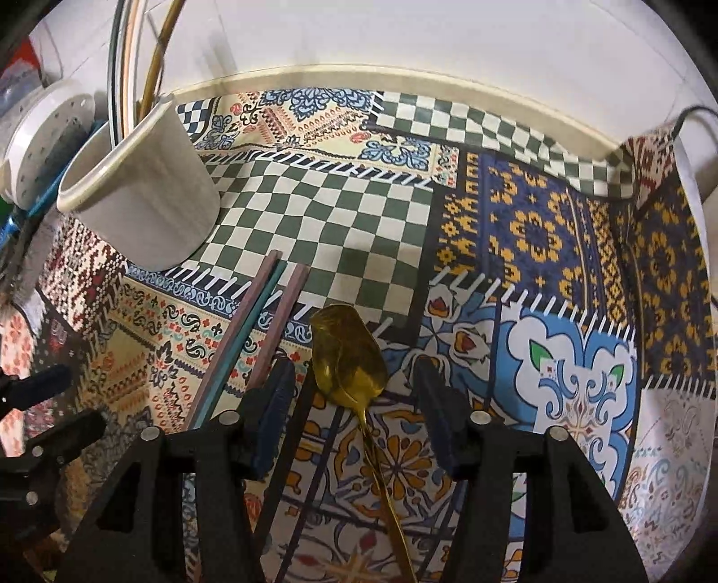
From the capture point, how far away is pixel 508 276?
14.1cm

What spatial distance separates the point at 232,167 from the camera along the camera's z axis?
19.1 centimetres

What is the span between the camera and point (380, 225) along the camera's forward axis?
157 mm

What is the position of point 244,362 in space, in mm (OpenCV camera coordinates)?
(-55, 34, 132)

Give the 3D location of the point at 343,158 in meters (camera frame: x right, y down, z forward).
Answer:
(-0.005, -0.100, 0.184)

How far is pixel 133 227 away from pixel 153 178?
1.22 inches

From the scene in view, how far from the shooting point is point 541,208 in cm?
16.0

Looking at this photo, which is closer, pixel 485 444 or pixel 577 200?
pixel 485 444

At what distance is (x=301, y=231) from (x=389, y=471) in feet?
0.450

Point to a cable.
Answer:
[681, 120]

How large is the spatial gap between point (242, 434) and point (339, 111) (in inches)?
9.12

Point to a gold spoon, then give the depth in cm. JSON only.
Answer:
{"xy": [352, 358], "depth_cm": 11.5}

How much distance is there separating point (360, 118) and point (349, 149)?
36 millimetres

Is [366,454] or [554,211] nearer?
[366,454]

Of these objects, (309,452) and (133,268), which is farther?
(133,268)

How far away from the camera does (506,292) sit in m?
0.136

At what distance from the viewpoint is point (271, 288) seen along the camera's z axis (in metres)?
0.146

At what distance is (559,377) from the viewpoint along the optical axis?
0.376ft

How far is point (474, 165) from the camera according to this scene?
0.578 ft
